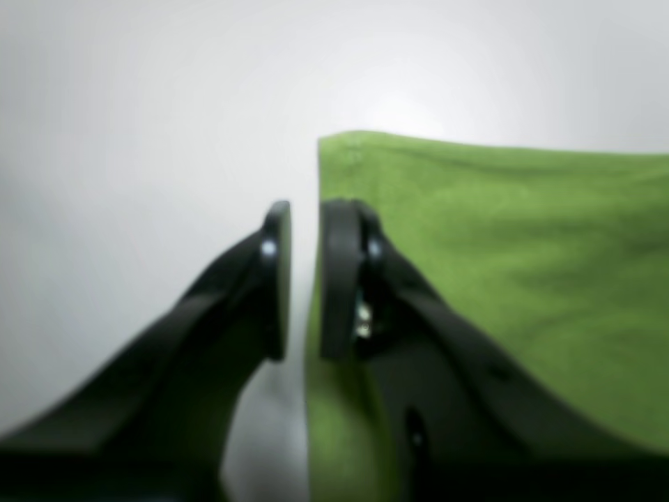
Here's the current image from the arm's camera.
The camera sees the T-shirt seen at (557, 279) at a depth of 144 millimetres.
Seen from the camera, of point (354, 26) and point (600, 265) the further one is point (354, 26).
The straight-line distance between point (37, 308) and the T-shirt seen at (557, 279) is 240 millimetres.
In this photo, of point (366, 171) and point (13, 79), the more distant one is point (13, 79).
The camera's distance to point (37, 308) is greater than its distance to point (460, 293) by 37 millimetres.
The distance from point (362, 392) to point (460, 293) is 54 millimetres.
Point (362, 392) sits 149 millimetres from the camera.
